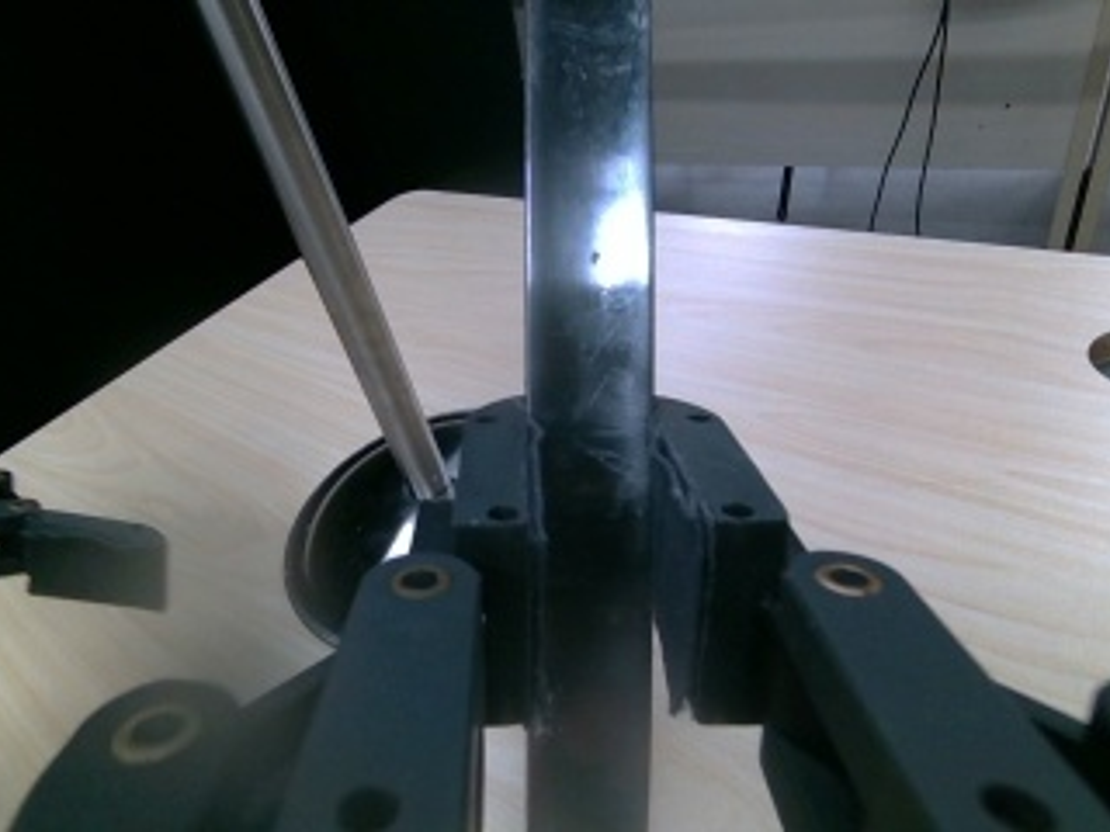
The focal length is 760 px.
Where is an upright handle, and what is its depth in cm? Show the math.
Position in the image: (584, 209)
Opposite edges: (532, 416), (650, 415)
Size in the image = √((650 - 532)² + (416 - 415)²) = 118 px
Physical size ≈ 1.4 cm
Distance from the camera = focal length × physical size / size in the image = 760 × 1.4 / 118 = 9.0 cm
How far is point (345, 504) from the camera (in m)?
0.352
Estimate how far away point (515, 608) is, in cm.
7.3
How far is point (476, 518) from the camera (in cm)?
7.2
